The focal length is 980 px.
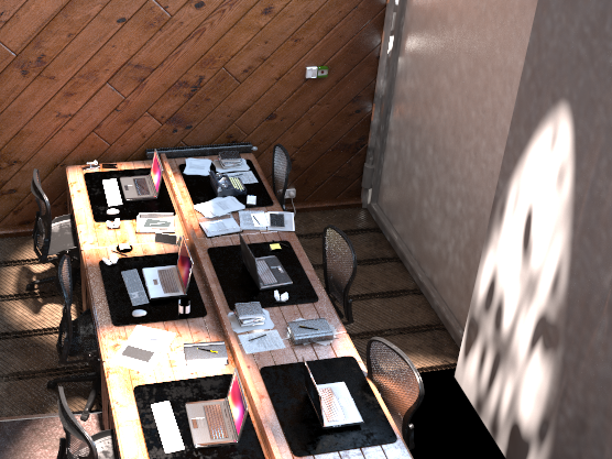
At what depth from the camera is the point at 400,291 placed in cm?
878

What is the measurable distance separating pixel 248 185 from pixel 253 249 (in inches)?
40.2

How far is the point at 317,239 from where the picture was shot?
9.38 metres

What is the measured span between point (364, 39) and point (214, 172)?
1.85 m

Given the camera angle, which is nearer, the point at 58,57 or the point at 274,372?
the point at 274,372

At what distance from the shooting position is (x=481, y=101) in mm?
7545

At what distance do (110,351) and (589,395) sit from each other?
309 cm

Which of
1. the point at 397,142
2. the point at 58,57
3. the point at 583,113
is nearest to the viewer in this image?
the point at 583,113

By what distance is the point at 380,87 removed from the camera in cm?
925

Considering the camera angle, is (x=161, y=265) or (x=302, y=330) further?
(x=161, y=265)

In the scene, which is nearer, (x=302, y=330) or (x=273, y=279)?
(x=302, y=330)

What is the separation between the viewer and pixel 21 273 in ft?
27.9

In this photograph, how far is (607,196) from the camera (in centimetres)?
553

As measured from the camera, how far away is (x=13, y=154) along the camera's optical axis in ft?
28.2

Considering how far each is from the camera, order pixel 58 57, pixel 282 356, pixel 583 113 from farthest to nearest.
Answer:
pixel 58 57, pixel 282 356, pixel 583 113

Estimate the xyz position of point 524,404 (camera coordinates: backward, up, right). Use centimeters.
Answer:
(-662, -117, 146)

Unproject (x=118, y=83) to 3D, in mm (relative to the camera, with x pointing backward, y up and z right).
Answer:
(-8520, 1286, -1650)

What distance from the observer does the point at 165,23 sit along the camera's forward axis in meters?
8.37

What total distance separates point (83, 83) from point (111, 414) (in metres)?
3.38

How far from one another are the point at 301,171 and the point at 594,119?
4330 mm

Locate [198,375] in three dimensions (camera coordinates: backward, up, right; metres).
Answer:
(-6.45, -0.98, -0.72)

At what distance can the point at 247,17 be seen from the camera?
28.1 feet

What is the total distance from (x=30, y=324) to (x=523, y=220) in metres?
4.05
